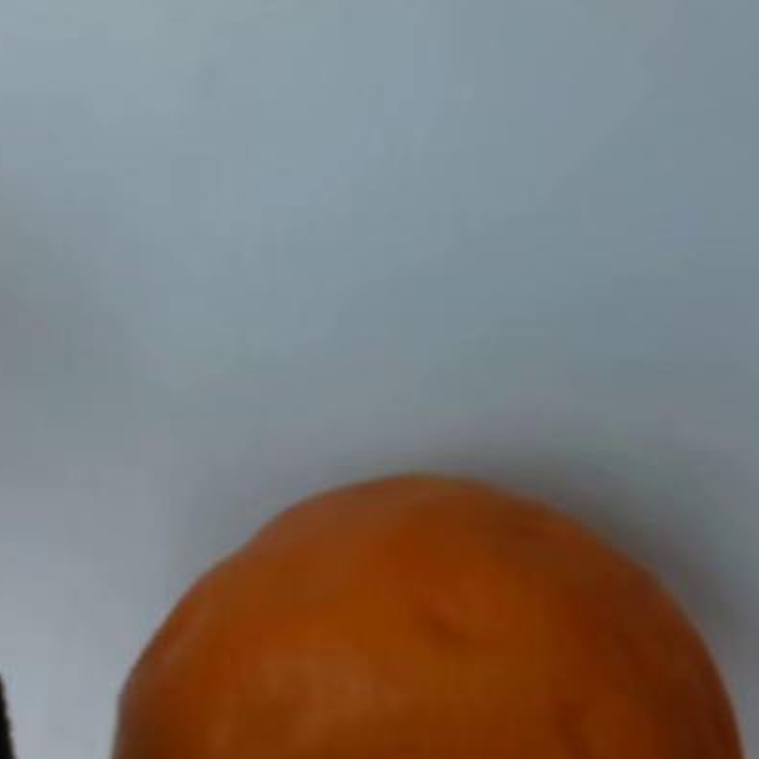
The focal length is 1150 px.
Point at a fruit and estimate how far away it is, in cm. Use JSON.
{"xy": [428, 677], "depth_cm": 11.3}
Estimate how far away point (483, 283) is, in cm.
16.1
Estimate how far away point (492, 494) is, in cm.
13.9
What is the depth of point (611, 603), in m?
0.123
